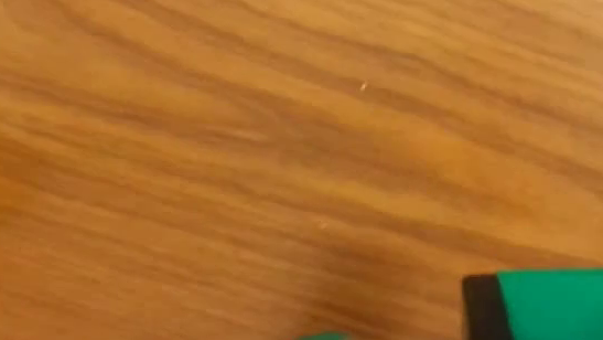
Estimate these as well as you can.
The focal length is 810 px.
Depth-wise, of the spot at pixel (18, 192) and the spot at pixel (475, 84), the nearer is the spot at pixel (475, 84).
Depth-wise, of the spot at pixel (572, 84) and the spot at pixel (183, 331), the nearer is the spot at pixel (572, 84).
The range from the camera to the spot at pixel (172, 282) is 12 in.
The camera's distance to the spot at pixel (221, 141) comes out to 11 in.
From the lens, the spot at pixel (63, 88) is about 12 in away.
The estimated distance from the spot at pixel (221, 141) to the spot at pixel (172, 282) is 2 in.
